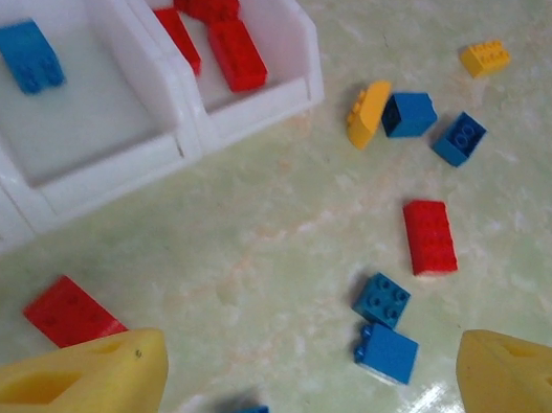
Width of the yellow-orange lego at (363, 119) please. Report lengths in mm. 27 millimeters
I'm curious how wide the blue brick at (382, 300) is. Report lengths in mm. 33 millimeters
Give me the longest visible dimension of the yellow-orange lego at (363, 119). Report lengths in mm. 65 millimeters
